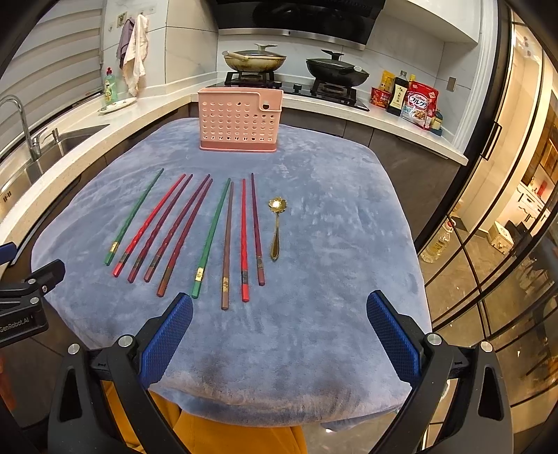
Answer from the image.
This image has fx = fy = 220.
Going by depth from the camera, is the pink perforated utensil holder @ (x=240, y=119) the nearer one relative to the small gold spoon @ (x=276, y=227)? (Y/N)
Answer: N
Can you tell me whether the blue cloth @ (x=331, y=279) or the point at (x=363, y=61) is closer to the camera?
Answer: the blue cloth @ (x=331, y=279)
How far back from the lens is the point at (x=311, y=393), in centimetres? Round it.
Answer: 17cm
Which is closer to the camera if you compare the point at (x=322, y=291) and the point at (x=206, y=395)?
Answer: the point at (x=206, y=395)
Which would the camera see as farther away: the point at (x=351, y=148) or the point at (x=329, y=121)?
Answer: the point at (x=329, y=121)
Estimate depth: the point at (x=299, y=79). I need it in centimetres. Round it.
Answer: 110cm
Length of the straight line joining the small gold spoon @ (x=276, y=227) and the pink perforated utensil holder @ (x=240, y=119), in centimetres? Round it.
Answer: 27cm
